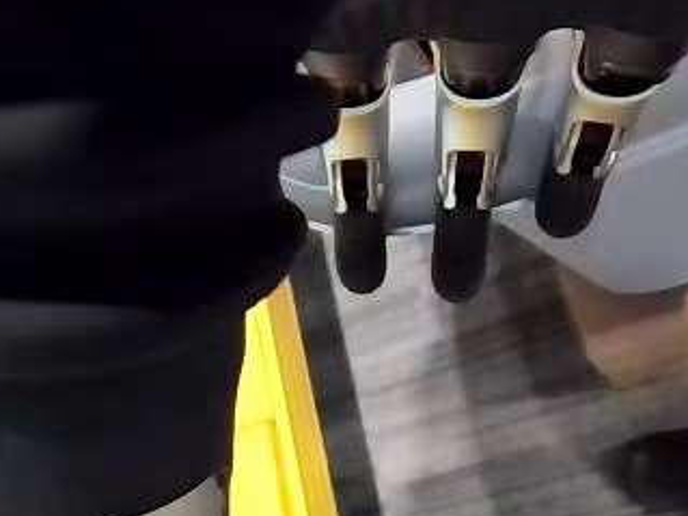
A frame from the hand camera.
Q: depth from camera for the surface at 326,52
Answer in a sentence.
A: In this image, the depth of the surface at 326,52 is roughly 8.4 cm.
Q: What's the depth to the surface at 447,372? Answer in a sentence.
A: By my estimate, the surface at 447,372 is 63.5 cm from the camera.
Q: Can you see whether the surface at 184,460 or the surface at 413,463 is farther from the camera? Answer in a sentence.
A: Out of the surface at 184,460 and the surface at 413,463, the one further from the camera is the surface at 413,463.
